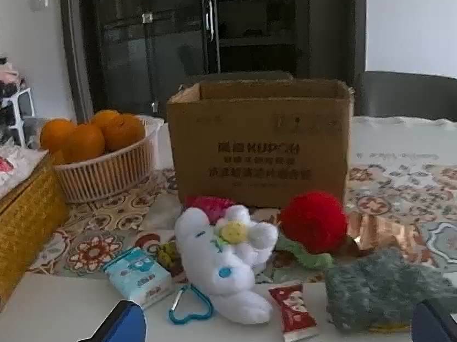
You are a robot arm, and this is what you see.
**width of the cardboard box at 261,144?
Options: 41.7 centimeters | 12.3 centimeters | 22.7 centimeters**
22.7 centimeters

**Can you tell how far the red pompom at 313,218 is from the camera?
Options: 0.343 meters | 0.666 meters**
0.343 meters

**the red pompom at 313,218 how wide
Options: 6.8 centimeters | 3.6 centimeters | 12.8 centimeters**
6.8 centimeters

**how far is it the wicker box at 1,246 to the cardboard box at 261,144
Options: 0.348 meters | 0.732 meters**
0.348 meters

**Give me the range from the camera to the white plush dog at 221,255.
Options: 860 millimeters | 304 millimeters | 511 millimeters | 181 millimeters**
304 millimeters

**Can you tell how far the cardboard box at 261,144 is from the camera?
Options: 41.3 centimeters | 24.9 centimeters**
41.3 centimeters

